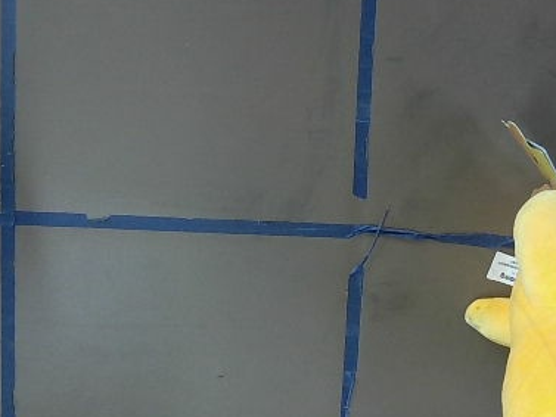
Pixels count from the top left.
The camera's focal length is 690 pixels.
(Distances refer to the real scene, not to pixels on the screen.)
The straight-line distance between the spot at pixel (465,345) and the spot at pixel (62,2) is 36.3 cm.
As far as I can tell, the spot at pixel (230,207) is 47.6 cm from the camera.
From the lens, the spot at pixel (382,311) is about 47.6 cm away.
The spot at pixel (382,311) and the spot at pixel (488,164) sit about 12.6 cm from each other.
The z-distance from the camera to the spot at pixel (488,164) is 46.6 cm.
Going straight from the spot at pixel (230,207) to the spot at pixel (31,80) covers 16.0 cm.
